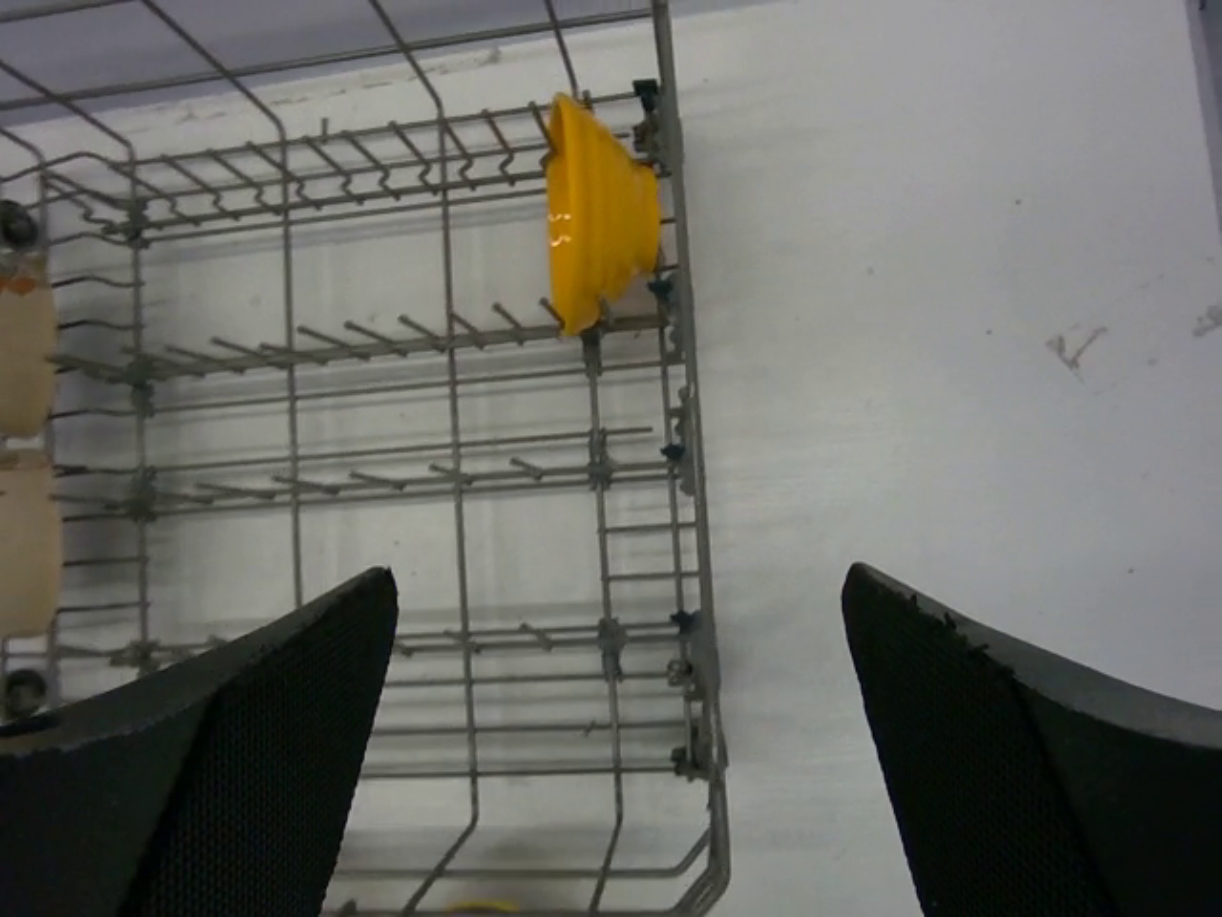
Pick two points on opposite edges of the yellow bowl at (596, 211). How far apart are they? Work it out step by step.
Actual size ≈ 5.6 cm
Opposite edges: (547, 215), (660, 210)
Apparent size = √((660 − 547)² + (215 − 210)²) = 113 px
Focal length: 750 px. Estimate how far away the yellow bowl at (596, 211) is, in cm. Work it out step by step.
Distance from the camera = focal length × actual size / apparent size = 750 × 5.6 / 113 = 37.2 cm
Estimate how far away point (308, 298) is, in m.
0.496
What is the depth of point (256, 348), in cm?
49.8
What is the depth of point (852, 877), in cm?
44.5
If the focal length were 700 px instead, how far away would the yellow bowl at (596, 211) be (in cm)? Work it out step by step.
Distance from the camera = focal length × actual size / apparent size = 700 × 5.6 / 113 = 34.7 cm
